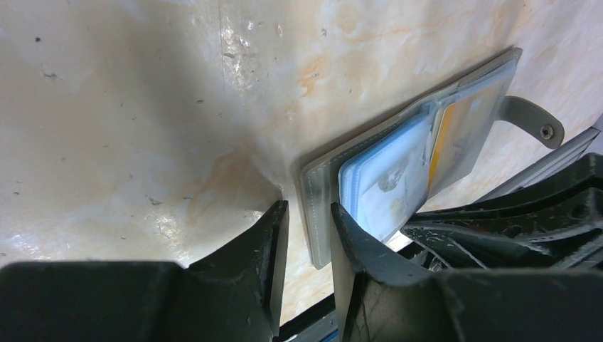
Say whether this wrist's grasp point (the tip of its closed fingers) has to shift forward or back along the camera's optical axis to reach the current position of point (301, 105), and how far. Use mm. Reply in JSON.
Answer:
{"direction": "back", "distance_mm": 29}

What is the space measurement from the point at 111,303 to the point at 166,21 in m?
0.07

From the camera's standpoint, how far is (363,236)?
9.8 cm

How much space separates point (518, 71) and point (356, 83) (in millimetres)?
151

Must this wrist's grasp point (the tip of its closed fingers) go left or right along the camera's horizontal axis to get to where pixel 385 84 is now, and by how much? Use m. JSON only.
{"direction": "right", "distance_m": 0.036}

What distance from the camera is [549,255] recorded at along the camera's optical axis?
161 millimetres

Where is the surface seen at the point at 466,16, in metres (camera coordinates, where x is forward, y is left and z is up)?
(0.143, -0.075, 0.073)

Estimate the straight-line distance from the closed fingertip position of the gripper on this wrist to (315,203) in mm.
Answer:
9

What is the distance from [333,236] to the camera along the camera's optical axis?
123mm

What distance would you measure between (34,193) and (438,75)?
17.1 cm

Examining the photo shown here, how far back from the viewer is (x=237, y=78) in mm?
98

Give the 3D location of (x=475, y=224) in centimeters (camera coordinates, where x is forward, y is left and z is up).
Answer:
(19.2, -10.6, -3.3)

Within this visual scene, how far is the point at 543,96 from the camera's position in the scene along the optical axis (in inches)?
10.45

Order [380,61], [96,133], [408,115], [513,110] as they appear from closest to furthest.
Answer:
[96,133], [380,61], [408,115], [513,110]

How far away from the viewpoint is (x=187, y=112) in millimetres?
96

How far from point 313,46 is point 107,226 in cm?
9.4

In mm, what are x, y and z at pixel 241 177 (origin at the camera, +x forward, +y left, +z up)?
(125, 27, -3)

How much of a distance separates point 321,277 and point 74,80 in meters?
0.20

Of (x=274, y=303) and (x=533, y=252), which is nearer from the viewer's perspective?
(x=274, y=303)

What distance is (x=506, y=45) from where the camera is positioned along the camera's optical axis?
7.08 inches

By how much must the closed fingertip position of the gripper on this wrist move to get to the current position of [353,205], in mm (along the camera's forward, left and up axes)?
(9, -24, 2)

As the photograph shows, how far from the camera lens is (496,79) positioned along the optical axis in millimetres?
181

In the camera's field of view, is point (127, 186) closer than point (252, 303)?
No

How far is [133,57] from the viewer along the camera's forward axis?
0.08m

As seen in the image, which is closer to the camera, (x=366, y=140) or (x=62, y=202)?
(x=62, y=202)

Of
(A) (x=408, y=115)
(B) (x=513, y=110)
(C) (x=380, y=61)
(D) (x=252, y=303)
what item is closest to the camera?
(D) (x=252, y=303)

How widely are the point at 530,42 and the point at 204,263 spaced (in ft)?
0.75
